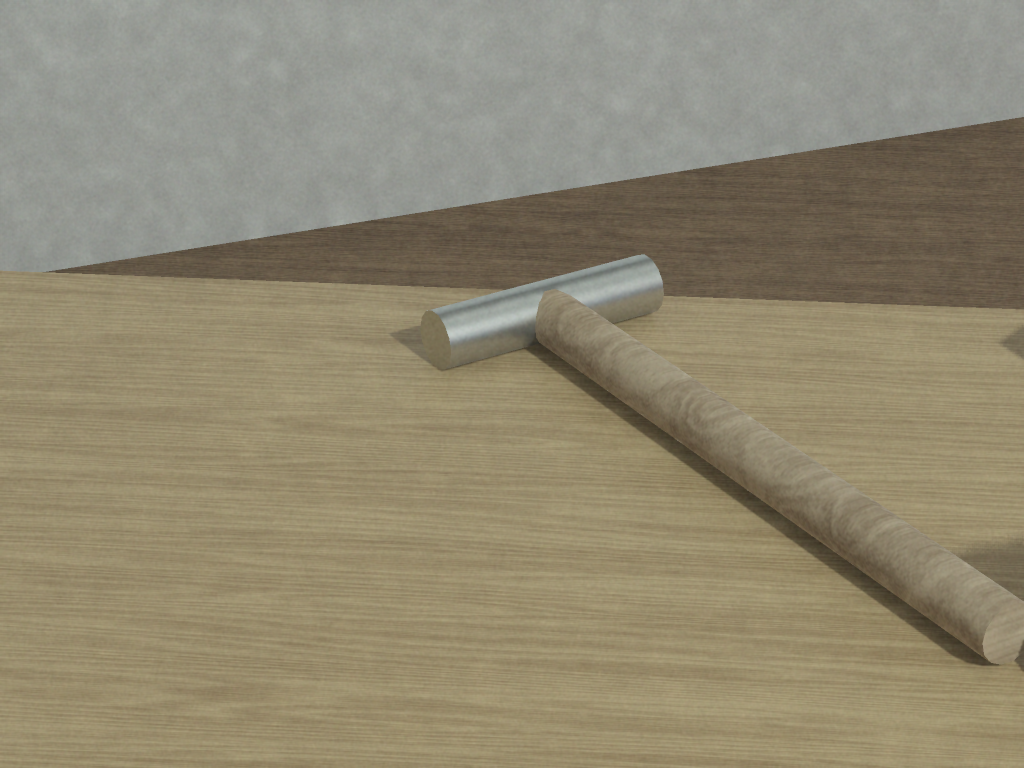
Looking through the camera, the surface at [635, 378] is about 126 centimeters away.
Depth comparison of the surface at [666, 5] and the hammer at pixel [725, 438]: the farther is the surface at [666, 5].
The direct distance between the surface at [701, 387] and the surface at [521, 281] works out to 229 centimeters.
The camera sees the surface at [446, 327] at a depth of 130 centimeters.
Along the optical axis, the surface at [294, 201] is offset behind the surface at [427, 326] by 233 centimeters.
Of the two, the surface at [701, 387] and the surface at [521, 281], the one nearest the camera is the surface at [701, 387].
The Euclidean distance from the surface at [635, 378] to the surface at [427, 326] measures 11 centimeters.
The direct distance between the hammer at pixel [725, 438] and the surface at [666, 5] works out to 255 centimeters.
